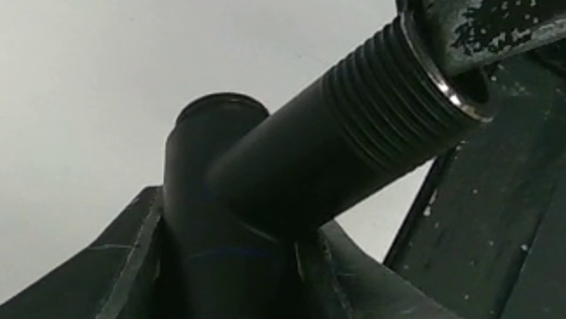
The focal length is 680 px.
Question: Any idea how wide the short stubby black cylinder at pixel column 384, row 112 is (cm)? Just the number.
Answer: 1.9

